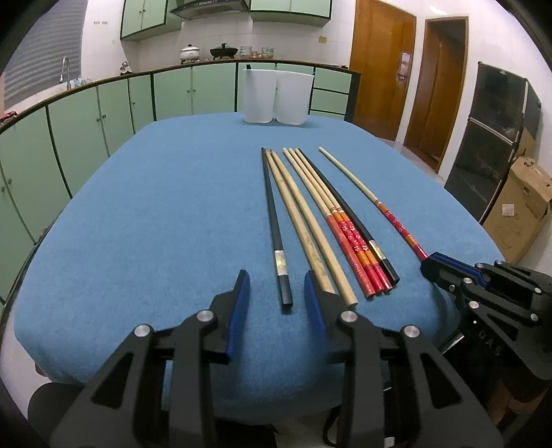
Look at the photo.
* **camera-to-black chopstick at (276, 231) distance:** 159 mm
* **the spot at (282, 389) z distance from camera:** 80 mm
* **camera proximity the spot at (137, 335) vs the spot at (201, 272):** the spot at (137, 335)
* **camera range to the spot at (435, 127):** 2193 mm
* **3D dist the black chopstick at (276, 231) to the spot at (137, 335):** 119 mm
* **the spot at (362, 230) / the spot at (282, 389) distance:** 132 mm
